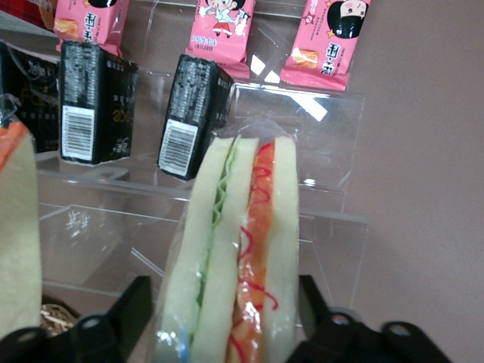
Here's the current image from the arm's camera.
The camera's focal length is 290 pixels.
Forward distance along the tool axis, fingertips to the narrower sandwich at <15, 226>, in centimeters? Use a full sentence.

In the pointing direction, the distance still to close between the jaws and the narrower sandwich at <15, 226> is 1.3cm.

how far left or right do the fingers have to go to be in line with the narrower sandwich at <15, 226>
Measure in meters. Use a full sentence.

To line the gripper up with the narrower sandwich at <15, 226>, it needs to move 0.121m left.

